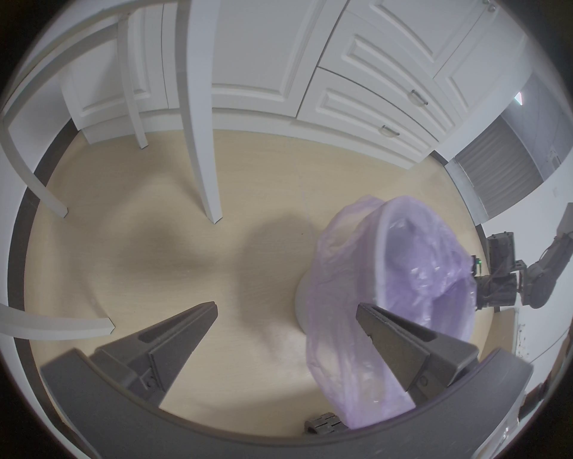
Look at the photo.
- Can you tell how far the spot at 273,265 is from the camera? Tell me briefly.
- In camera coordinates, the spot at 273,265 has a depth of 31.8 cm.
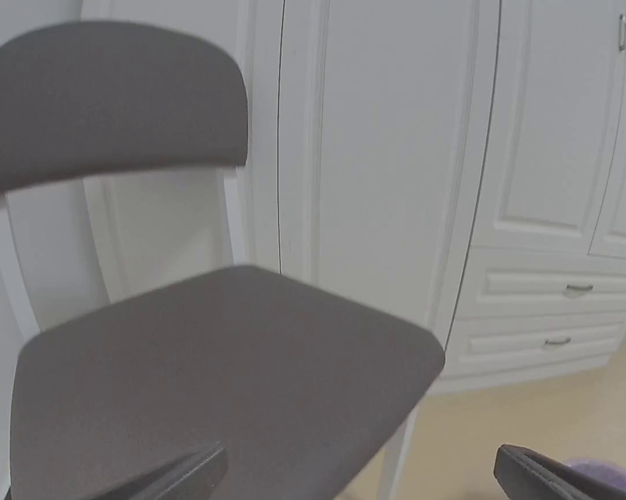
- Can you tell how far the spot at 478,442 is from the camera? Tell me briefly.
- In camera coordinates, the spot at 478,442 has a depth of 56.0 cm.
